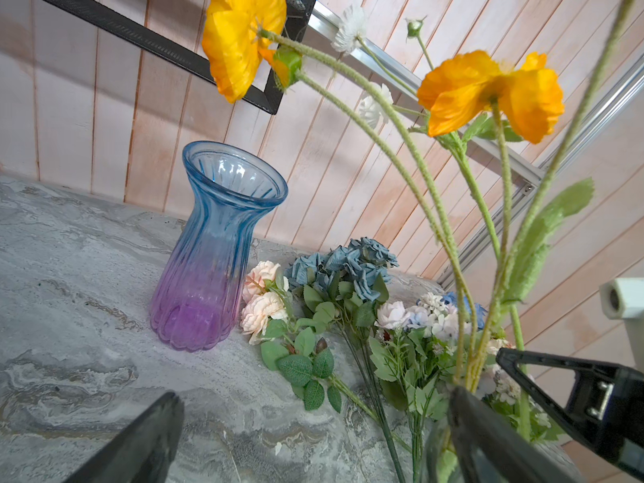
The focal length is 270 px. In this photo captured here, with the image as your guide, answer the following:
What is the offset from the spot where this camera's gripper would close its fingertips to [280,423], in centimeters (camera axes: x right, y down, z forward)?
(-4.7, 15.3, 22.9)

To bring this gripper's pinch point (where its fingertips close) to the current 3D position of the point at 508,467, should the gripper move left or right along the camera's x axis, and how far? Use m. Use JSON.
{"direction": "right", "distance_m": 0.049}

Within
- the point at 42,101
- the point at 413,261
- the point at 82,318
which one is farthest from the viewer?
the point at 413,261

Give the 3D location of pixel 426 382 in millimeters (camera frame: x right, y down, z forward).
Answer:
(154, 197, 402)

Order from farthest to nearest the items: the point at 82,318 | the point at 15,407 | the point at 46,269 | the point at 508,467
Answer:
the point at 46,269
the point at 82,318
the point at 15,407
the point at 508,467

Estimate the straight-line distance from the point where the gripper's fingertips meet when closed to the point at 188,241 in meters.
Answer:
0.229

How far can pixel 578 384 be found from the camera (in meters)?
0.231

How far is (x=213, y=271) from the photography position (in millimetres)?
279

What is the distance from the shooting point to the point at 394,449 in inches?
14.57

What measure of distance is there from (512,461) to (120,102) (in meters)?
0.565

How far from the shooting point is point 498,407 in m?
0.366

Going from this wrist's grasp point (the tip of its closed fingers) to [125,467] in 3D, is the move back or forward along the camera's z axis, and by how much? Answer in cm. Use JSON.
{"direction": "back", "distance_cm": 2.9}

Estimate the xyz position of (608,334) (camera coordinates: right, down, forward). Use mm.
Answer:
(620, 188, 600)

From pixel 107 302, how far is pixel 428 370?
1.478 ft

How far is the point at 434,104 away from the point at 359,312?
33.9cm

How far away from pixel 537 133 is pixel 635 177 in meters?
0.746

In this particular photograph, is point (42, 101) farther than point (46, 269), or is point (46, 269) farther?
point (42, 101)

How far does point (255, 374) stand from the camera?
13.87 inches

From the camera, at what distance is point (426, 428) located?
0.423 m

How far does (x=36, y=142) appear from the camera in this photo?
41.1 centimetres

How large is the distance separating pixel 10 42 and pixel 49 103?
0.228 feet

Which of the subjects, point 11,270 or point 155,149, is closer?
point 11,270

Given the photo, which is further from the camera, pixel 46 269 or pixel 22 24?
pixel 22 24

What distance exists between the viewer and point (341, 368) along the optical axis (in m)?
0.431

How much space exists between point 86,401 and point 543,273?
0.928 meters

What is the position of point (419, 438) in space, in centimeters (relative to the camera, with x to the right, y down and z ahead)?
(13.5, 25.6, 37.4)

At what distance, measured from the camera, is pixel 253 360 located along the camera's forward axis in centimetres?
36.8
